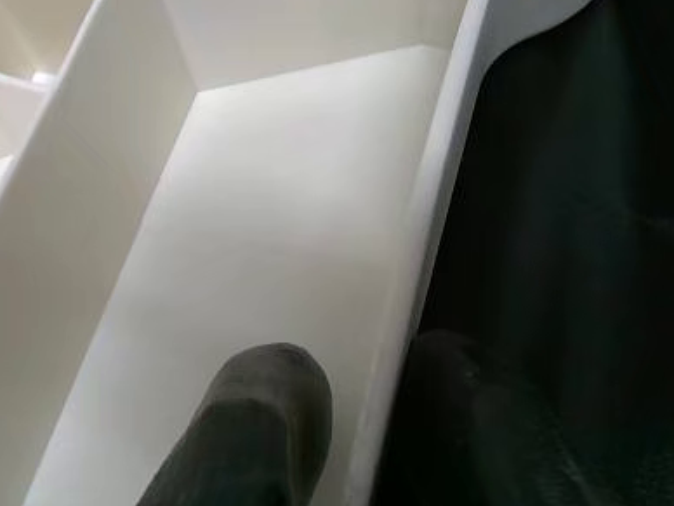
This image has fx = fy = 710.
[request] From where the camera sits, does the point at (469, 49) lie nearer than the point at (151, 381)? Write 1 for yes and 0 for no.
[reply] 1
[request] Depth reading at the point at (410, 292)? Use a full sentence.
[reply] From the lens, the point at (410, 292) is about 0.082 m away.
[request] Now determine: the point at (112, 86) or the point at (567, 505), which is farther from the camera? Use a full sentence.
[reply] Of the point at (112, 86) and the point at (567, 505), the one farther from the camera is the point at (112, 86).
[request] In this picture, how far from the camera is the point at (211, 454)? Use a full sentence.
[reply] In camera coordinates, the point at (211, 454) has a depth of 0.066 m.
